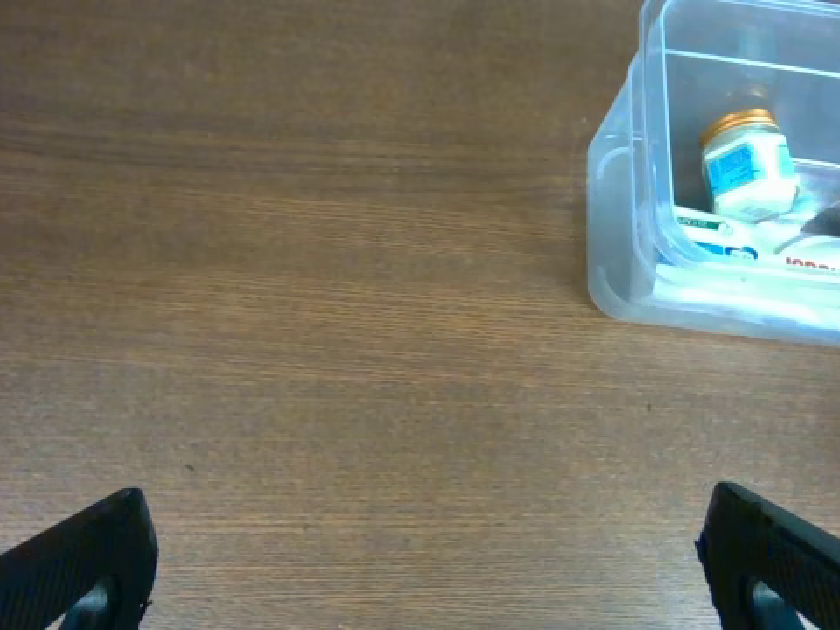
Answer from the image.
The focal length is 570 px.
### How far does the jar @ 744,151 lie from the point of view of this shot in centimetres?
28.9

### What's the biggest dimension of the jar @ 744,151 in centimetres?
5.8

